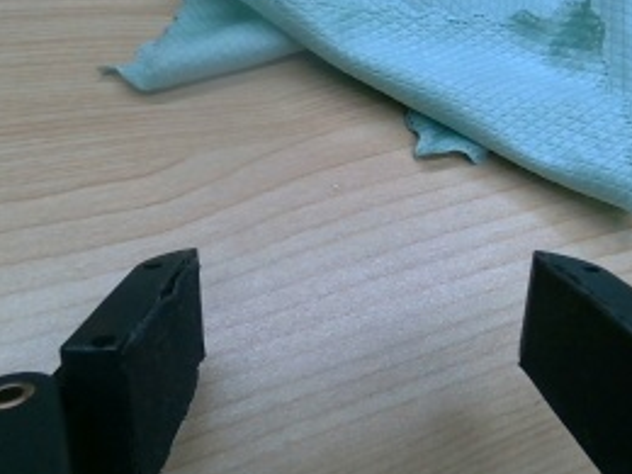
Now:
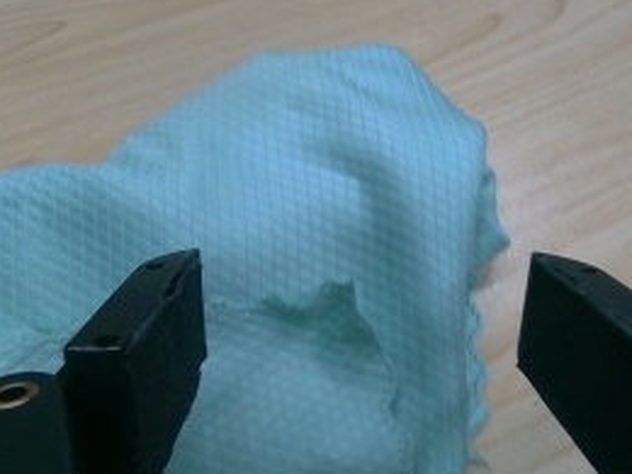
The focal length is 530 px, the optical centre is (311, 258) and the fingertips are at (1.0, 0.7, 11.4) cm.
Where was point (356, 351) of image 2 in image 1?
[584, 47]
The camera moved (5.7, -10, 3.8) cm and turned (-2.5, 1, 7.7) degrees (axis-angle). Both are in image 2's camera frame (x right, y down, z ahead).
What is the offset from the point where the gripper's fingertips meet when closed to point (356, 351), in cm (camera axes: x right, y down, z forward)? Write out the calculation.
In image 1: (584, 47)
Lens distortion: small
Without the rotation = (584, 47) rotated by (2.5, -1, -7.7) degrees = (545, -13)
Disparity in y = -13 - 351 = -364 px
Pixels from centre = -13 - 258 = -271 px
Depth = (focal length · move down - pixels from centre · move ahead) / disparity = (530 · (-10) - (-271) · 3.8) / (-364) = (-5300 - (-1029.8)) / (-364) = -4270.2 / (-364) = 11.7 cm
Right of the camera = (x - centre x) · depth / focal length = (356 - 311) · 11.7 / 530 = 1.0 cm
Down from the camera = (y - centre y) · depth / focal length = (351 - 258) · 11.7 / 530 = 2.1 cm
Offset = (right, down, depth) - fingertips = (1.0, 2.1, 11.7) - (1.0, 0.7, 11.4) = (0.0, 1.4, 0.3) cm
Between the fingers? maybe
